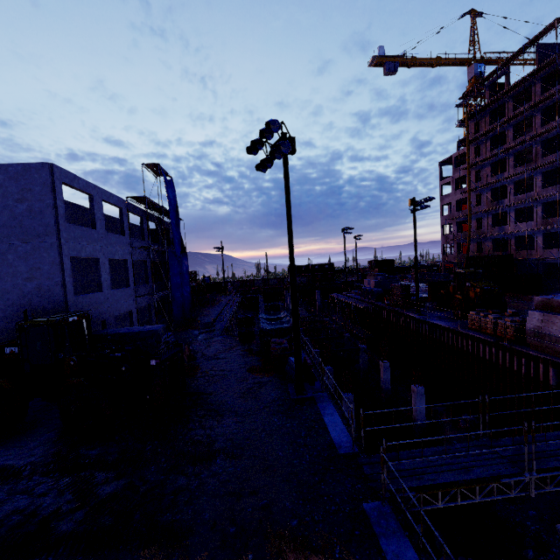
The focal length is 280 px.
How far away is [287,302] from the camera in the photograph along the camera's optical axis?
5344 centimetres

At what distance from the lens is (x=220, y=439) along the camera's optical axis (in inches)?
379

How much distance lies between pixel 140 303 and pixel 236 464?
19143 mm

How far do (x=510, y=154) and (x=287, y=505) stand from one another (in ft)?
177

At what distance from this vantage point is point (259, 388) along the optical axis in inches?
531

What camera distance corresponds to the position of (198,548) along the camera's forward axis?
19.4 ft

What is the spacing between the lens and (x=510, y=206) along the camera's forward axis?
4194cm

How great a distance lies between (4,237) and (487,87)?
62.5 m

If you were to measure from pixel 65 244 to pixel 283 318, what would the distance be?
47.5ft

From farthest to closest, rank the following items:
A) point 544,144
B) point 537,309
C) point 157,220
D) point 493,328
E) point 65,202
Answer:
point 544,144
point 157,220
point 65,202
point 493,328
point 537,309

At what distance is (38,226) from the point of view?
1432 centimetres

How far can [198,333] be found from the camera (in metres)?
25.6

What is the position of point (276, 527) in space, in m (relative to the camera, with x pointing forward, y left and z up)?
(6.24, 0.09, -5.51)

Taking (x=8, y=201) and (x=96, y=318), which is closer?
(x=8, y=201)

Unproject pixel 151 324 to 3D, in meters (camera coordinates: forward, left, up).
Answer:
(26.36, 12.07, -4.16)

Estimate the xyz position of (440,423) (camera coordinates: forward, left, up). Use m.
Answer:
(19.98, -11.46, -10.21)

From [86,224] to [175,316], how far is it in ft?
36.2

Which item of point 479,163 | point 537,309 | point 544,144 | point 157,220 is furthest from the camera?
point 479,163

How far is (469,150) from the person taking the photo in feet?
151

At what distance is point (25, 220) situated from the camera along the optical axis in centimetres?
1425

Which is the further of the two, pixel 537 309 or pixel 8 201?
pixel 537 309

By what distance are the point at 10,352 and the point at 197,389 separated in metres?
7.73

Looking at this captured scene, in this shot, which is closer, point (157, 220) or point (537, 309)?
point (537, 309)
